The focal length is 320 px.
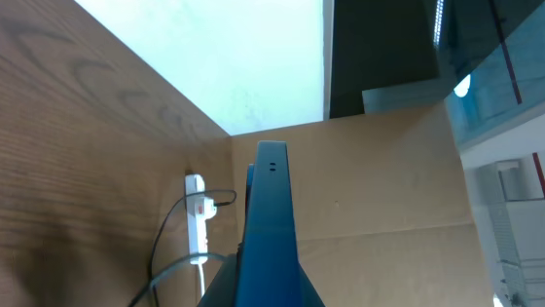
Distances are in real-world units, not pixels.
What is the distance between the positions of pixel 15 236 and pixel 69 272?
87 mm

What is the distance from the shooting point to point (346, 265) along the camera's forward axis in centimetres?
101.5

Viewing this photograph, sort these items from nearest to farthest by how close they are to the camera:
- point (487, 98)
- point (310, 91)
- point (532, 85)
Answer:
point (310, 91), point (532, 85), point (487, 98)

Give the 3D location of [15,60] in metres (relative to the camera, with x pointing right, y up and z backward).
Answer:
(-0.285, 0.102, -0.339)

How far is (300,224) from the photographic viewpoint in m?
1.073

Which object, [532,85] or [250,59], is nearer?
[250,59]

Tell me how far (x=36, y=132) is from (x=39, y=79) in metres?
0.066

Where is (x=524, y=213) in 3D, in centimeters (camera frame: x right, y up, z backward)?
(209.5, -50.3, -266.4)

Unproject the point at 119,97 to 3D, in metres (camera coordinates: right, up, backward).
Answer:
(-0.259, 0.094, -0.525)

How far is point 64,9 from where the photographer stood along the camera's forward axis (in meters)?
0.426

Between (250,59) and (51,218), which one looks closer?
(51,218)

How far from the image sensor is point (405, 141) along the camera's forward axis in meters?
1.049

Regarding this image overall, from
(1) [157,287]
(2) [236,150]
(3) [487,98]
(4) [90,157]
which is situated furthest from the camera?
(3) [487,98]

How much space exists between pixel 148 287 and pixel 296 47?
530 mm

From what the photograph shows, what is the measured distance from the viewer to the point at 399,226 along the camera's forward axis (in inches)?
39.66

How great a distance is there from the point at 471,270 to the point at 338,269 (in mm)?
388

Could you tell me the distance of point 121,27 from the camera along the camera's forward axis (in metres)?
0.520

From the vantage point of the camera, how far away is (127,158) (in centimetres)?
52.4

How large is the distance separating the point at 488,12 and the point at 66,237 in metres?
0.932

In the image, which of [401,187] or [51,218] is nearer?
[51,218]

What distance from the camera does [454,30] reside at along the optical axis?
2.578 feet

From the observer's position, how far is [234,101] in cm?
89.3

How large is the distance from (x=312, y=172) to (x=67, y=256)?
0.826 meters
